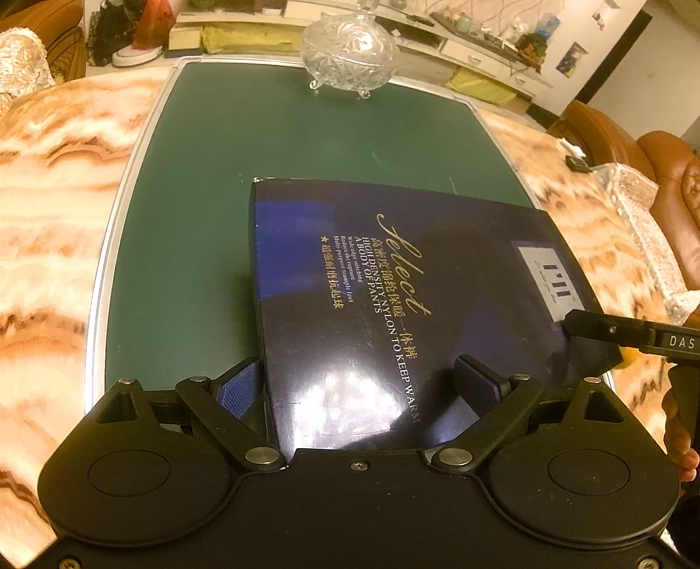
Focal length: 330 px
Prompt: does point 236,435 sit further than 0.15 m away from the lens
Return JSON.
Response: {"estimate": false}

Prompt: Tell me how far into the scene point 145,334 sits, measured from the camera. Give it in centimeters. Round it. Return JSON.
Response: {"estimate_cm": 20}

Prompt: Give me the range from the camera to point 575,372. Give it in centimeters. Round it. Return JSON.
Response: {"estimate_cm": 17}

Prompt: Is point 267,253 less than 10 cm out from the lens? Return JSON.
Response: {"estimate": false}

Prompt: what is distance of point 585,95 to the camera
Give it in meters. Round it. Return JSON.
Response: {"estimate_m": 2.58}

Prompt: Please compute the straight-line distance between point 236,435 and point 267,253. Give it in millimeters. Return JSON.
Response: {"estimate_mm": 102}

